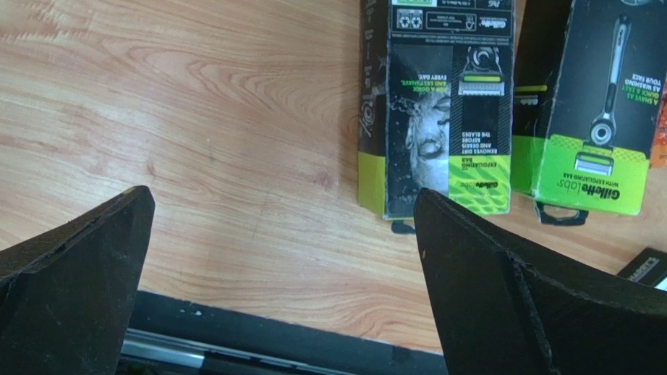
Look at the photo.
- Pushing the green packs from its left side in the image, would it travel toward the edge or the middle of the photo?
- The edge
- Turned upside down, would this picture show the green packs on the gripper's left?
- Yes
